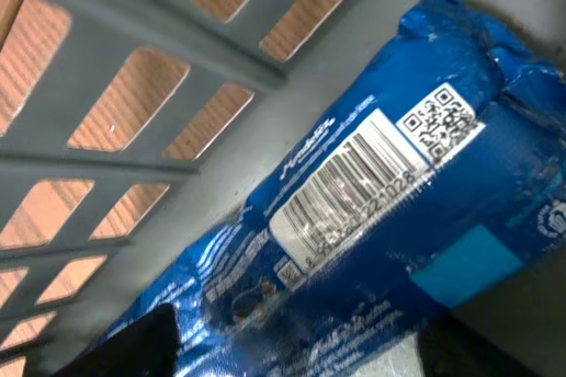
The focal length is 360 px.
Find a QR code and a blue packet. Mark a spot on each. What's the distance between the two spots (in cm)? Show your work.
QR code: at (441, 126), depth: about 6.7 cm
Blue packet: at (455, 169), depth: about 6.6 cm
Gap across the image: about 0.8 cm
Depth gap = 6.7 - 6.6 = 0.1 cm
Total distance = sqrt(gap across the image^2 + depth gap^2) = sqrt(0.8^2 + 0.1^2) = 0.8 cm
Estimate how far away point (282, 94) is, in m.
0.096
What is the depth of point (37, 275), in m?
0.099
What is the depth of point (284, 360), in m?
0.089
